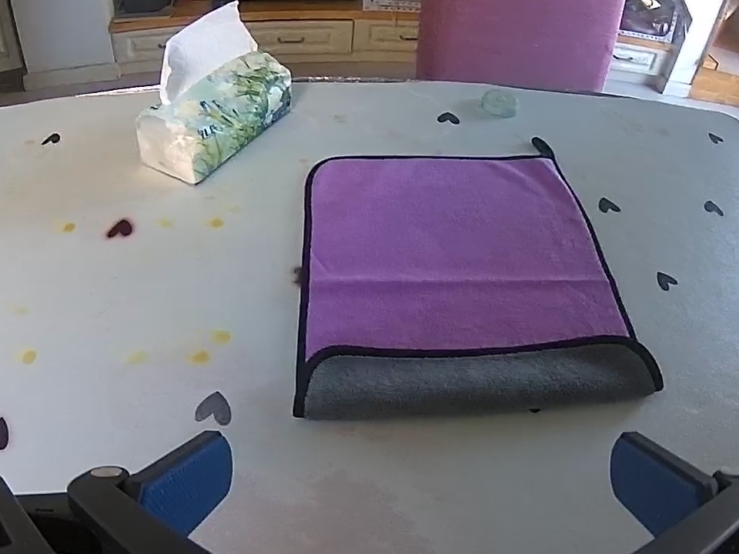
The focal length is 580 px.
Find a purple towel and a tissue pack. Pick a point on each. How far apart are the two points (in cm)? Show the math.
Purple towel: pixel (454, 249), depth ≈ 53.1 cm
Tissue pack: pixel (215, 111), depth ≈ 53.2 cm
Difference across the image ≈ 27.9 cm
Depth difference = 53.2 - 53.1 = 0.1 cm
Total distance = √(difference across the image² + depth difference²) = √(27.9² + 0.1²) = 27.9 cm
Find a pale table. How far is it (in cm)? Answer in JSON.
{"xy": [38, 295], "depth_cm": 43.9}
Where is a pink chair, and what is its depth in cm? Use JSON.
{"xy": [519, 3], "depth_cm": 176.8}
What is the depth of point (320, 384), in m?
0.41
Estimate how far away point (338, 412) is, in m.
0.40
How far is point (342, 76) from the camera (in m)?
2.05
